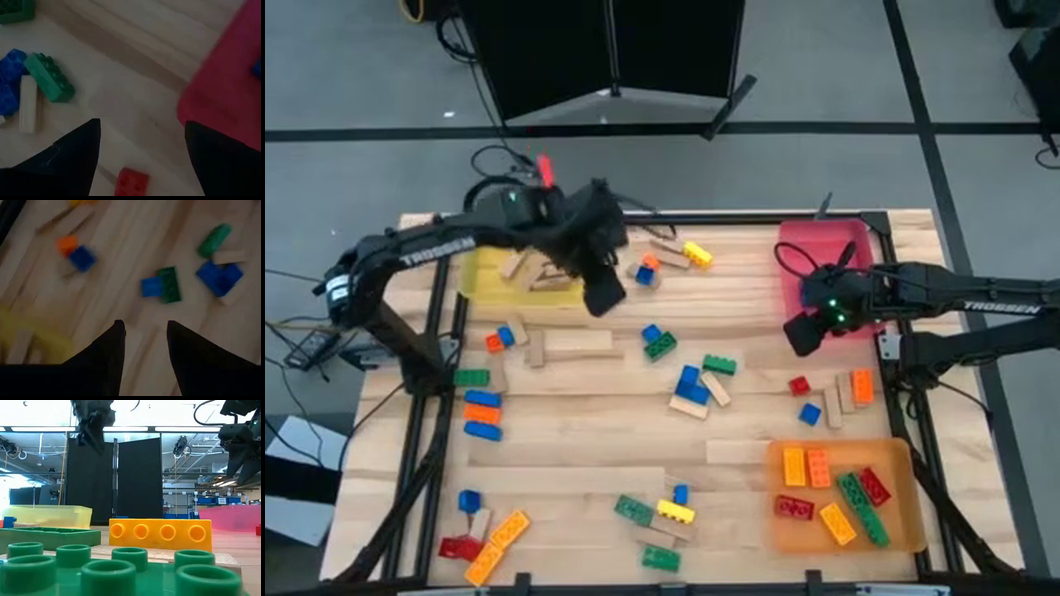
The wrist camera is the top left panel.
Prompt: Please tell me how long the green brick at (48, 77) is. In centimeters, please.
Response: 7.0

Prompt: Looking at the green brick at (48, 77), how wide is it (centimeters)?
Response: 3.3

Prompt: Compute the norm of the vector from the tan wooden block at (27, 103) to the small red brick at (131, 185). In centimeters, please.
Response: 16.2

